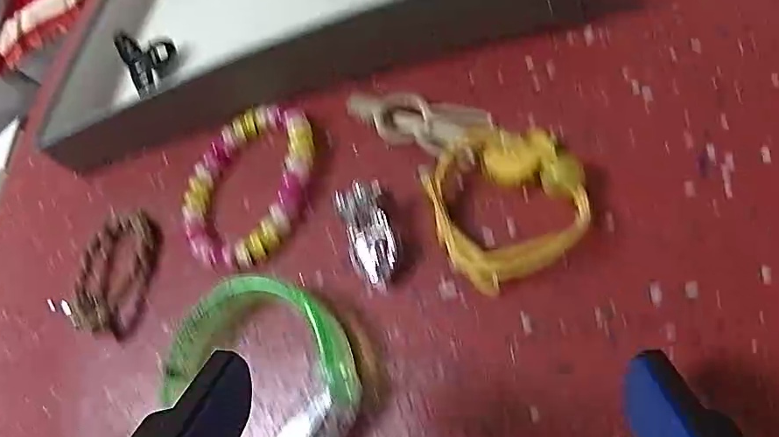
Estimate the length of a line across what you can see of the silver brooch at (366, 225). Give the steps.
Physical size ≈ 3.5 cm
Endpoints: (352, 184), (386, 285)
Size in the image = sqrt((386 - 352)^2 + (285 - 184)^2) = 107 px
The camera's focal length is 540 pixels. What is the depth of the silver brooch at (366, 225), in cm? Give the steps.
Depth = focal length * physical size / size in the image = 540 * 3.5 / 107 = 17.7 cm
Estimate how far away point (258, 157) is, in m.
0.217
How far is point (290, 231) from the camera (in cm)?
19.4
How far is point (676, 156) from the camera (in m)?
0.157
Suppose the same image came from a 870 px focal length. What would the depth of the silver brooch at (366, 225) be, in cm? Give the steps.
Depth = focal length * physical size / size in the image = 870 * 3.5 / 107 = 28.5 cm
